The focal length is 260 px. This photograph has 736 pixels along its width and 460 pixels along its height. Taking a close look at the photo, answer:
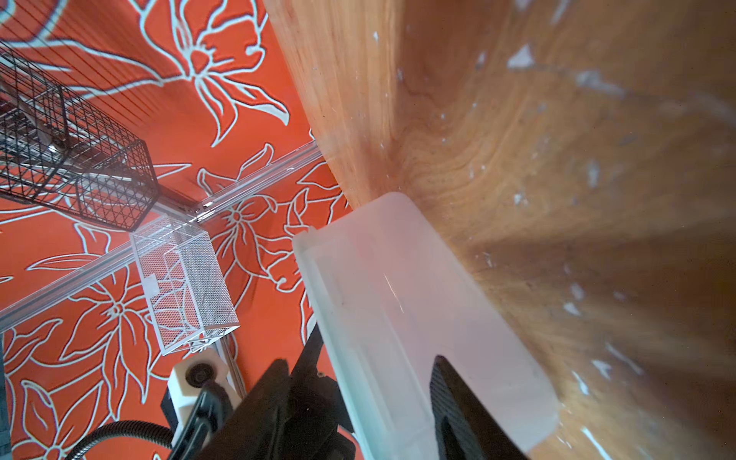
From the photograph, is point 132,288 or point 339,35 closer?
point 339,35

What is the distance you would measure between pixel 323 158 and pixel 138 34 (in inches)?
16.96

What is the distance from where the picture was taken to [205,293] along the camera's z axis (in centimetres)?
56.0

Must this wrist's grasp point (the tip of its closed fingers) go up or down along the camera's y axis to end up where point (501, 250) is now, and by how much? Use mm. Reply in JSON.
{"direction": "up", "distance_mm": 42}

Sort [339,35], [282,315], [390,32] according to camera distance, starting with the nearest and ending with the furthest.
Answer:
[390,32]
[339,35]
[282,315]

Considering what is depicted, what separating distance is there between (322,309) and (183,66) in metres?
0.474

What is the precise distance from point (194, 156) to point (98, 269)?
16.07 inches

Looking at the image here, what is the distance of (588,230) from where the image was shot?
0.178 ft

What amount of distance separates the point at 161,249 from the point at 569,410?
67.9 centimetres

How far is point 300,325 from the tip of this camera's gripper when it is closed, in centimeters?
57.1

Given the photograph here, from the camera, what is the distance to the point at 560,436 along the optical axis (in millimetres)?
117

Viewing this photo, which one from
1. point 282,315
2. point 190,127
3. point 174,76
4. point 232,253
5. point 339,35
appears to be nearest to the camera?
point 339,35

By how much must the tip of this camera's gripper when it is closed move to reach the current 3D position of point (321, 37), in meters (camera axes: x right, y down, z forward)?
(-0.026, -0.167, 0.077)

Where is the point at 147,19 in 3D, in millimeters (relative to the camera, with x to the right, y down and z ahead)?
(-281, -253, 340)

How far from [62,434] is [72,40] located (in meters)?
0.784

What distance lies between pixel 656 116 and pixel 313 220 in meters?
0.667

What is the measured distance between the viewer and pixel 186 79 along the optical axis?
1.391 feet

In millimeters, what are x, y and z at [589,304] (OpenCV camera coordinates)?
(57, 19, 64)

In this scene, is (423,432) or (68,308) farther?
(68,308)

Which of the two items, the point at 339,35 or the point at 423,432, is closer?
the point at 423,432

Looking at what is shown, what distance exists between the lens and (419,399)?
0.095 metres

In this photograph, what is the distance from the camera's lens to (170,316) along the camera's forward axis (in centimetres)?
49.0

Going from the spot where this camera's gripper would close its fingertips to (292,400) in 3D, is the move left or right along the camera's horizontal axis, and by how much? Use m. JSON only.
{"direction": "left", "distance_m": 0.047}

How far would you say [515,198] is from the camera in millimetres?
71

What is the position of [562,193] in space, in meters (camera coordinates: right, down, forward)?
(0.044, -0.006, 0.056)

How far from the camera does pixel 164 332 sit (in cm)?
47.8

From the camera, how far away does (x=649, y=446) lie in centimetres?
6.7
